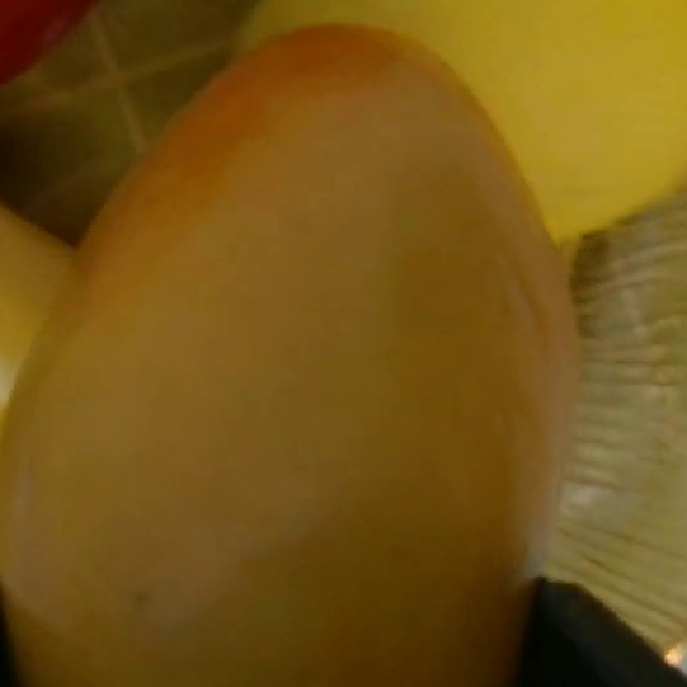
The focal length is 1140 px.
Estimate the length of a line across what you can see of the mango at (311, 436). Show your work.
Real size ~ 5.4 cm
Edges: (14, 398), (559, 469)
Size in pixels = sqrt((559 - 14)**2 + (469 - 398)**2) = 550 px
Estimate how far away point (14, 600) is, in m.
0.10
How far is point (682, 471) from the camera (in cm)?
23.0
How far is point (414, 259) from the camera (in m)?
0.10
